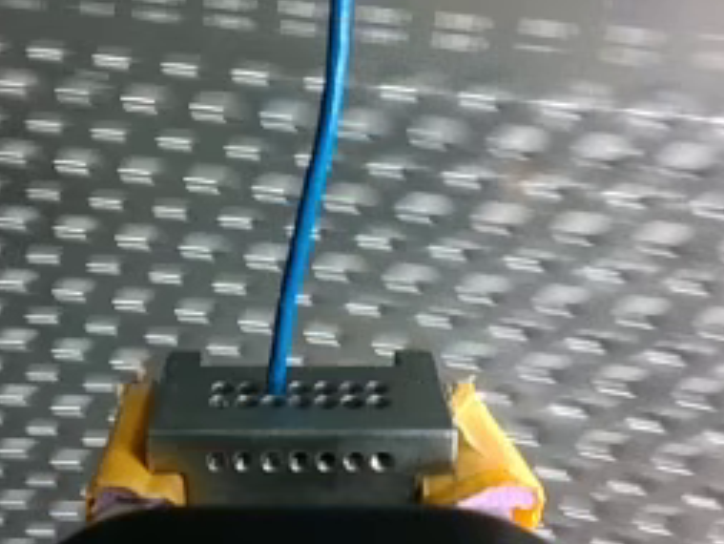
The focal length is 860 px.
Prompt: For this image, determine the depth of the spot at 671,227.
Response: The camera is 22.3cm from the spot at 671,227.

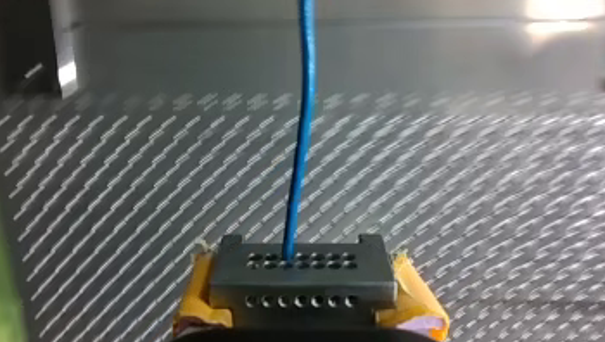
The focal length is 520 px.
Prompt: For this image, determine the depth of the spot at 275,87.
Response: The camera is 40.7cm from the spot at 275,87.

